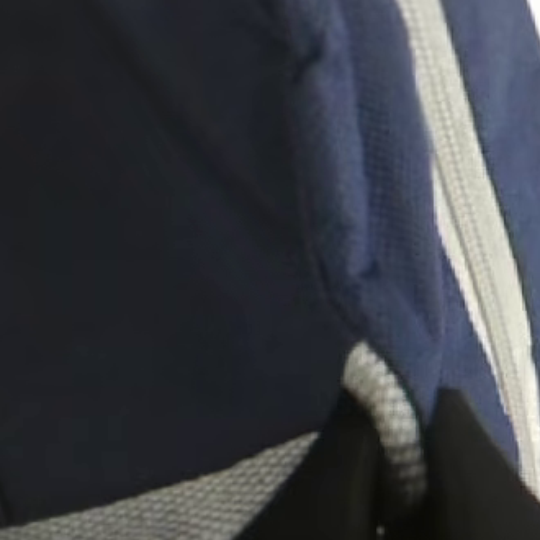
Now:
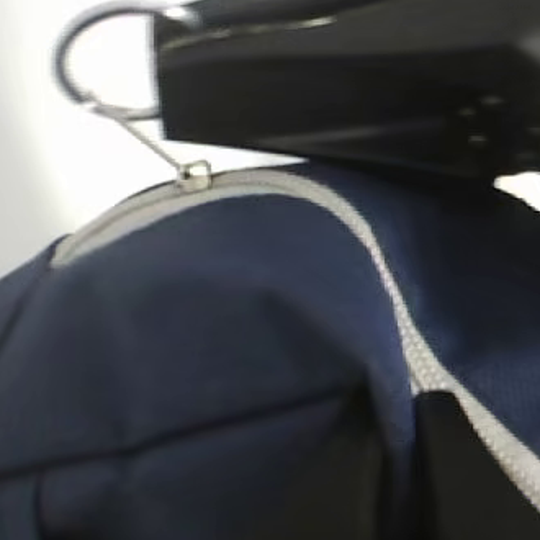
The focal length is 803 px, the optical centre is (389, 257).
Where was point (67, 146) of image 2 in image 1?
out of view
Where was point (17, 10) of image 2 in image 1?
out of view
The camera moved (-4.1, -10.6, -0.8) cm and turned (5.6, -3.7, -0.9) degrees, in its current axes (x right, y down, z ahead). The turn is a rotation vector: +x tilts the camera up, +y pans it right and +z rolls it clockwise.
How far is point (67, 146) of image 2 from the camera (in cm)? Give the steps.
Match in image 1: out of view, so can't triangulate
Depth by eye: about 35.7 cm
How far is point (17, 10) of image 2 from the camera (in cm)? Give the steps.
Match in image 1: out of view, so can't triangulate
Depth by eye: about 34.8 cm
